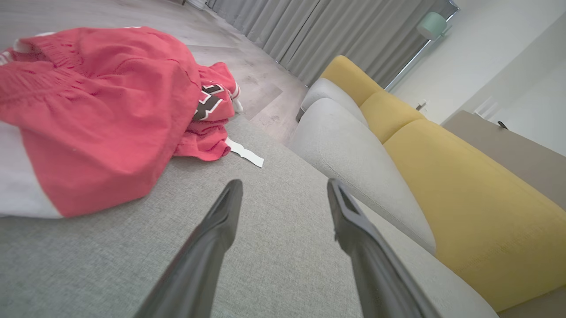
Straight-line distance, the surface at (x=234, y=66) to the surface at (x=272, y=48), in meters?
1.783
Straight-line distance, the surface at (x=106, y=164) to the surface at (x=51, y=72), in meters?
0.088
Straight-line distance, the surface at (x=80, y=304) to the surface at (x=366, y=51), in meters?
3.871
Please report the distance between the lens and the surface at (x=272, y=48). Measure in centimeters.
337.9
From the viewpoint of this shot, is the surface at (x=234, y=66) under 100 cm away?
No
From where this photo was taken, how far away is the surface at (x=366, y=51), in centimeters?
322.1
